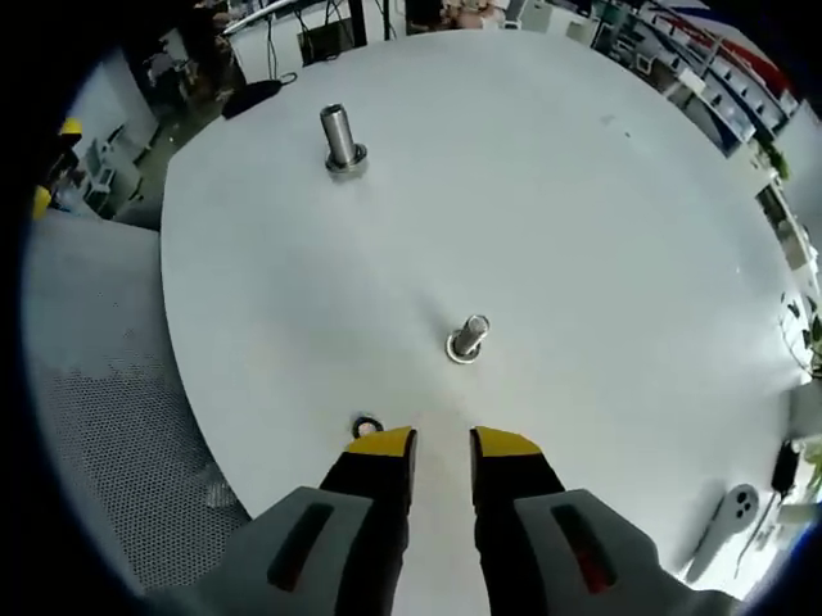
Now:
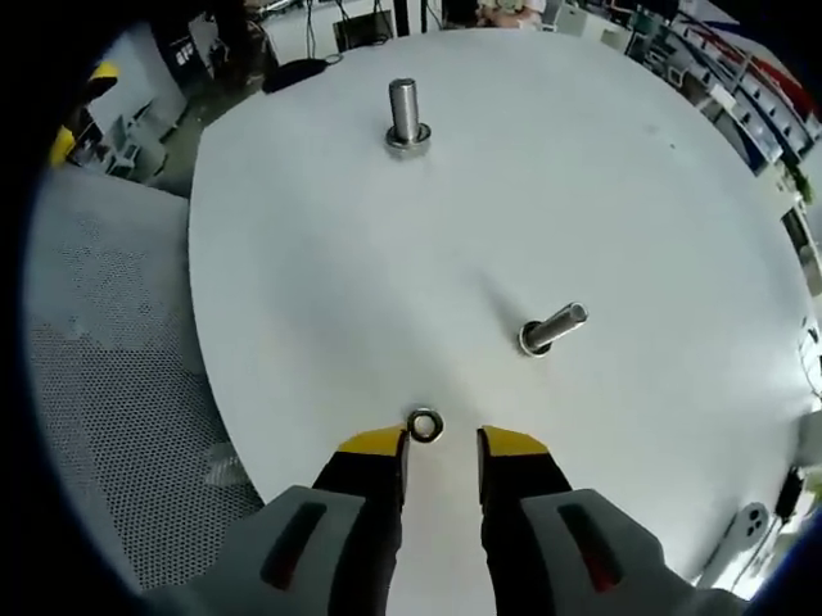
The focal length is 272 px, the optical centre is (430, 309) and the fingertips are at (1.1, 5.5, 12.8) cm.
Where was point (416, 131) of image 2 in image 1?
[353, 153]
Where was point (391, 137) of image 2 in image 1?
[330, 161]
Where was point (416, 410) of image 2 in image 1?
[361, 417]
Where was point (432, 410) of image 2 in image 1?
[373, 417]
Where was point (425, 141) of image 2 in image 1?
[362, 162]
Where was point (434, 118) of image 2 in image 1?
[375, 135]
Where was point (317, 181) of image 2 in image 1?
[266, 209]
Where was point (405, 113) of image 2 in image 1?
[338, 138]
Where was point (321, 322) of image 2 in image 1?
[276, 342]
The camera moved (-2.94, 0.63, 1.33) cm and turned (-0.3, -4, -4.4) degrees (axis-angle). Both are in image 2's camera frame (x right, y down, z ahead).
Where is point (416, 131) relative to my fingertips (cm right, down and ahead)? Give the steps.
Match in image 1: (353, 153)
Lens distortion: too large to triangulate
Estimated depth ≈ 17.5 cm
Right of the camera ≈ -1.1 cm
Down from the camera ≈ -13.5 cm
From the fingertips = (right, down, depth) − fingertips = (-1.1, -13.5, 17.5) − (1.1, 5.5, 12.8) = (-2.2, -19.0, 4.7) cm
Would the fingertips close on that exact spot? no
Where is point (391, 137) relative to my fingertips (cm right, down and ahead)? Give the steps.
Match in image 1: (330, 161)
Lens distortion: too large to triangulate
Estimated depth ≈ 18.1 cm
Right of the camera ≈ -3.1 cm
Down from the camera ≈ -13.4 cm
From the fingertips = (right, down, depth) − fingertips = (-3.1, -13.4, 18.1) − (1.1, 5.5, 12.8) = (-4.2, -18.9, 5.3) cm
Would the fingertips close on that exact spot? no
